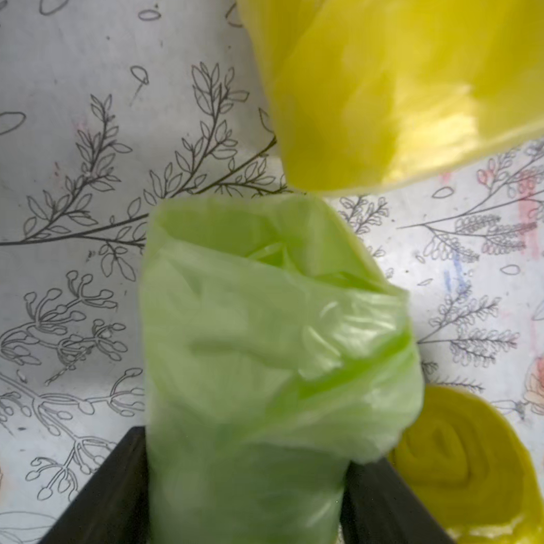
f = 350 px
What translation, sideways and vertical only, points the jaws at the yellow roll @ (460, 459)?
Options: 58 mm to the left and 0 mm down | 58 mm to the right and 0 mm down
58 mm to the right and 0 mm down
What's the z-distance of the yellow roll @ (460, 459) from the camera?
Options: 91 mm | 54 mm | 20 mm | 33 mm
91 mm
